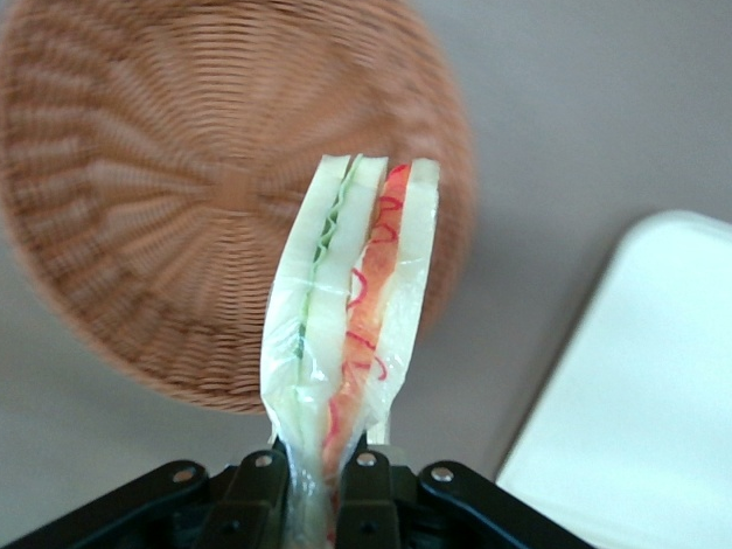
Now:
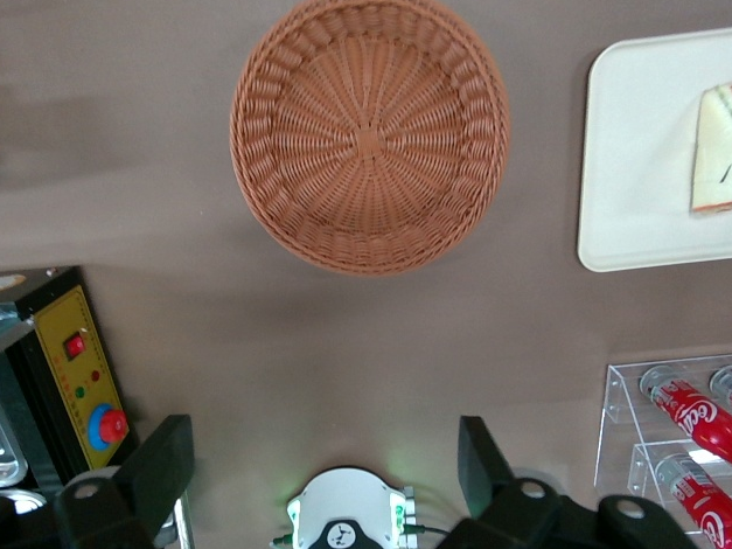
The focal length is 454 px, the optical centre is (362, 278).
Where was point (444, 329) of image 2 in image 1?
hidden
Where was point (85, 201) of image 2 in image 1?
out of view
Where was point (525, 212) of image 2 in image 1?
[446, 392]
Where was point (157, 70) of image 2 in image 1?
out of view
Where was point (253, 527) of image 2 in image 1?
out of view
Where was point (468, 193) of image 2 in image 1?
hidden
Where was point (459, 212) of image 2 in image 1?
hidden
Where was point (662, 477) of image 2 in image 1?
out of view
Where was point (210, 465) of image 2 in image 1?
out of view
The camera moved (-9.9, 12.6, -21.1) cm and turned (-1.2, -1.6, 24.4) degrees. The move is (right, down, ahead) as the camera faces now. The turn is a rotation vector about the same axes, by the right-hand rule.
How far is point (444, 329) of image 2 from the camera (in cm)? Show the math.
Same point in image 1: hidden, so can't triangulate
Depth by eye ≈ 61.8 cm
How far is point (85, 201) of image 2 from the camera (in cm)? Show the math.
Same point in image 1: out of view, so can't triangulate
Depth by eye ≈ 55.0 cm
